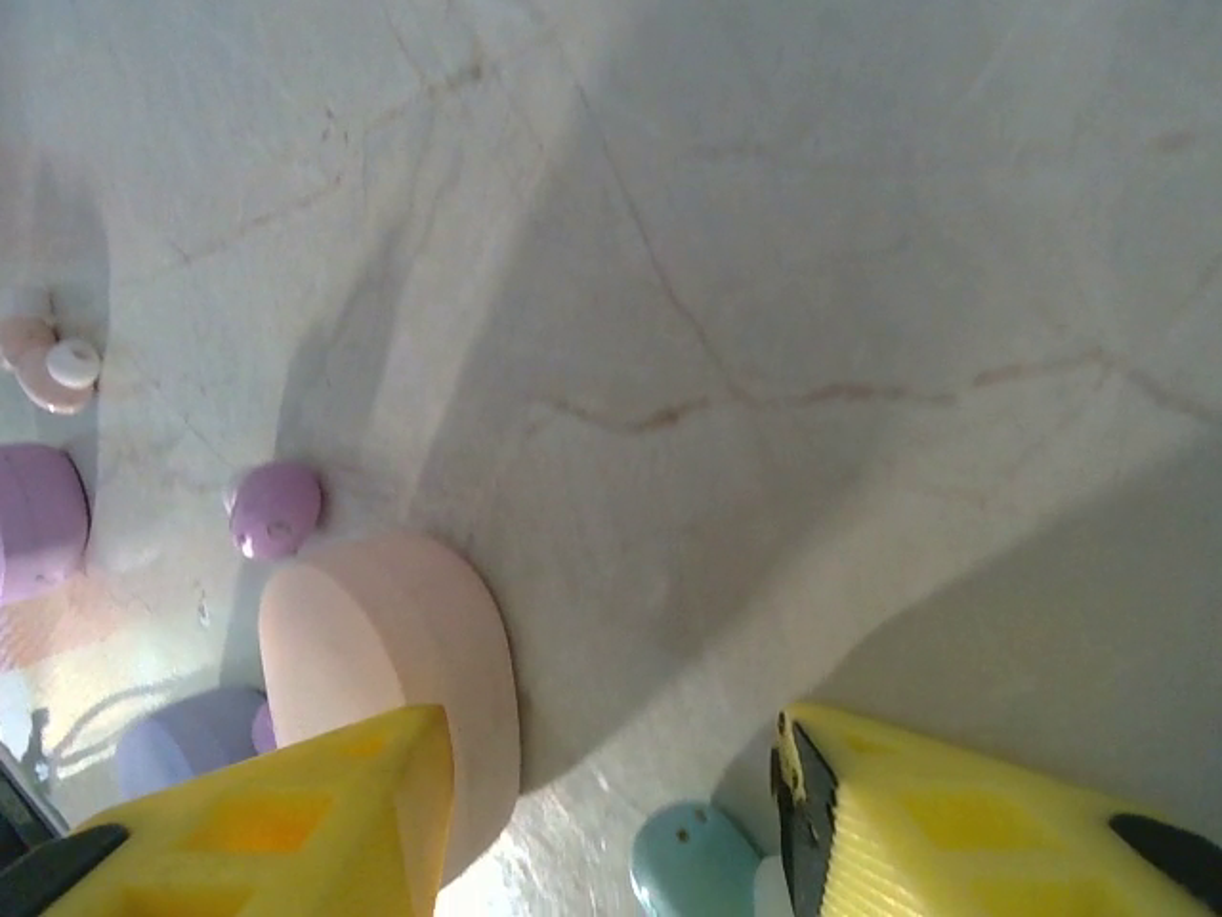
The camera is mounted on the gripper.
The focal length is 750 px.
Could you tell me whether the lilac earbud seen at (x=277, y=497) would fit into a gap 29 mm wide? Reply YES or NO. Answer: YES
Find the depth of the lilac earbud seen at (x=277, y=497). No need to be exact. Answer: 14 cm
